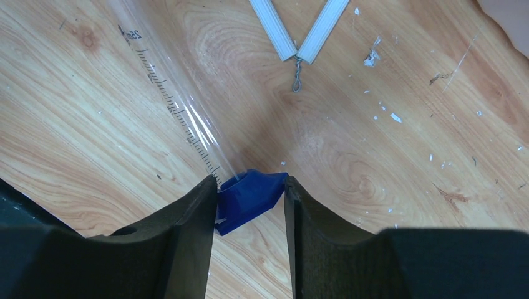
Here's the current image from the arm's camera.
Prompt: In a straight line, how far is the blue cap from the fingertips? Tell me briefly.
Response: Distance from the fingertips to the blue cap: 11 millimetres.

